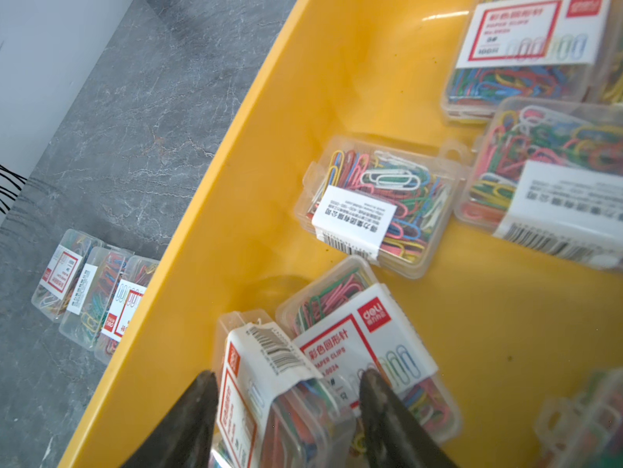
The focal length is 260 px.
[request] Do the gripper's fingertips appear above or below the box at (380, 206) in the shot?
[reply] below
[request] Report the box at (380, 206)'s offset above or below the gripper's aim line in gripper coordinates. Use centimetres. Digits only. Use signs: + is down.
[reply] -4.4
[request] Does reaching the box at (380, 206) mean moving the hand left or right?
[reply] right
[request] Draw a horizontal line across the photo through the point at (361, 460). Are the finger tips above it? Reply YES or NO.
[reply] YES
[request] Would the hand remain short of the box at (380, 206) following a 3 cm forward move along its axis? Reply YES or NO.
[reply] YES
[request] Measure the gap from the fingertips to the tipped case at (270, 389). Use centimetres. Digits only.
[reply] 0.8
